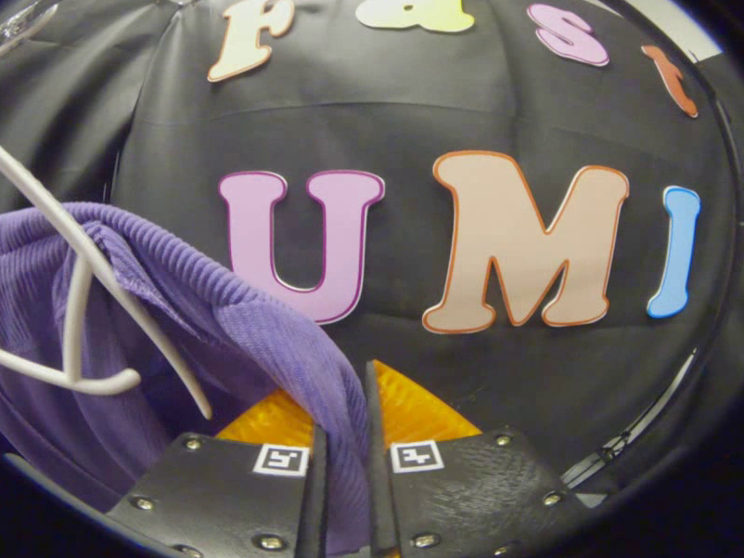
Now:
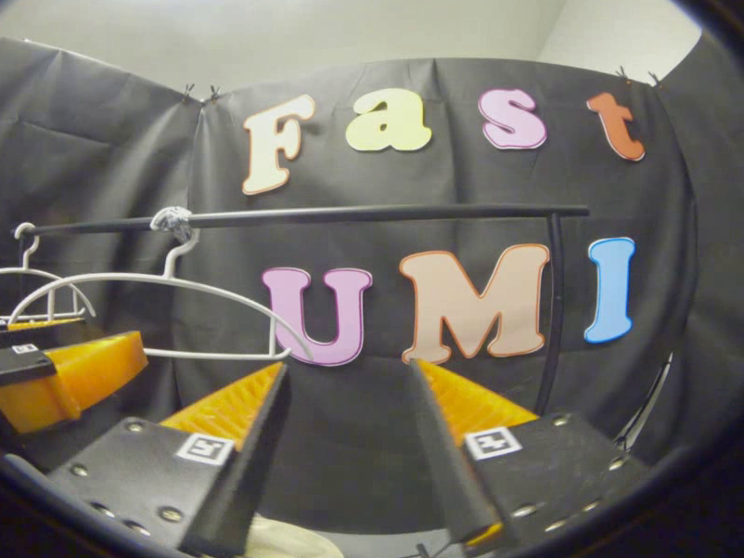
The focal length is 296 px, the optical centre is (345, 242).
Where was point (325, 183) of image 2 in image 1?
[321, 59]
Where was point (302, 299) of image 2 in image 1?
[274, 218]
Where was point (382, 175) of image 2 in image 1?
[405, 52]
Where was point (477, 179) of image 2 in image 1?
[534, 81]
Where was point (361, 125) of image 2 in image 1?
[377, 4]
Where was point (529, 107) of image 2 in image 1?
[585, 29]
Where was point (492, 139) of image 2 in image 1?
[548, 44]
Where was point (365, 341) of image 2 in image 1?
[366, 289]
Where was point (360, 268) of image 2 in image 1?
[367, 171]
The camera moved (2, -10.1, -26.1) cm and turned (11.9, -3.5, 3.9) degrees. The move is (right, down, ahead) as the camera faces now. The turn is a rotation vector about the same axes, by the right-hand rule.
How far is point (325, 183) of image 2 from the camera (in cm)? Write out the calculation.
Match in image 1: (321, 59)
Lens distortion: too large to triangulate
Depth by eye ≈ 80.7 cm
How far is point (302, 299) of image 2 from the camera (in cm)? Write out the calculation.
Match in image 1: (274, 218)
Lens distortion: too large to triangulate
Depth by eye ≈ 75.7 cm
